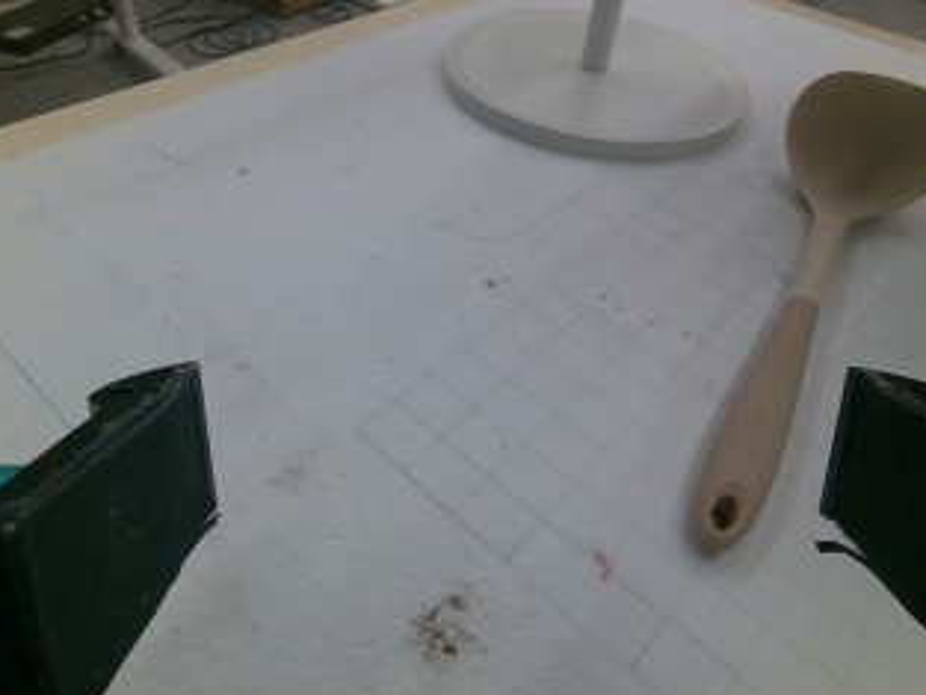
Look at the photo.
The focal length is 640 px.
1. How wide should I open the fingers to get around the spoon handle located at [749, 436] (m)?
0.021 metres
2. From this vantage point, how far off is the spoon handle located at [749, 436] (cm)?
22.7 centimetres
